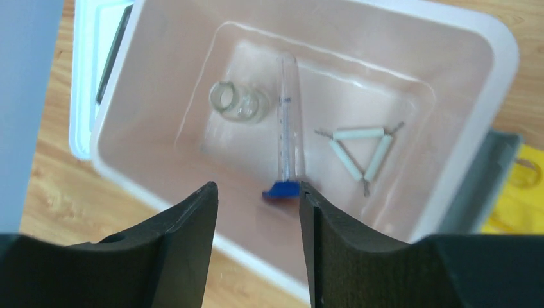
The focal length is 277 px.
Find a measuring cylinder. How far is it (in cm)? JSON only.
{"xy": [286, 128], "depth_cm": 34.5}
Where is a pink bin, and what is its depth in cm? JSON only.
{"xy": [501, 58], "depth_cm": 15.6}
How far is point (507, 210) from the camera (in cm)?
23.4
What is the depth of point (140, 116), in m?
0.281
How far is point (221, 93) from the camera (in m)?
0.292
